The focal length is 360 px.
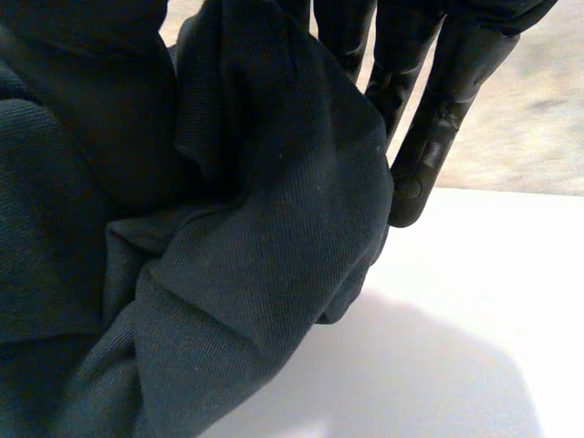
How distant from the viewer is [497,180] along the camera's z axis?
45.8 centimetres

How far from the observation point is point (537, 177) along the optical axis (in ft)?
1.450

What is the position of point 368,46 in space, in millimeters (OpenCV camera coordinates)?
(101, -216, 457)

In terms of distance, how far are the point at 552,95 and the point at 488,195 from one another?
134 millimetres

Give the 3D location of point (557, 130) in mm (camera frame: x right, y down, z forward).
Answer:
(318, -101, 421)

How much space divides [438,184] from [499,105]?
11.9 centimetres

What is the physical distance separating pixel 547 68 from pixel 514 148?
3.65 inches

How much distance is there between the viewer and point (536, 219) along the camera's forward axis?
0.327 metres

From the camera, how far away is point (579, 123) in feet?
1.351

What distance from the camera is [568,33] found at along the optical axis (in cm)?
39.2

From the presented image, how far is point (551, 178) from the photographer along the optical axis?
0.437 metres

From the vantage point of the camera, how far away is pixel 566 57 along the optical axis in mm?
399

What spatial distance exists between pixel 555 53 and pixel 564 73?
0.082 feet

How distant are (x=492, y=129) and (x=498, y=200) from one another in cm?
10.3

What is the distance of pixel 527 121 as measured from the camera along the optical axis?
1.407 ft

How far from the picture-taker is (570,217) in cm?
33.7

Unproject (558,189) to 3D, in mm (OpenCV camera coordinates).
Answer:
(331, -33, 436)
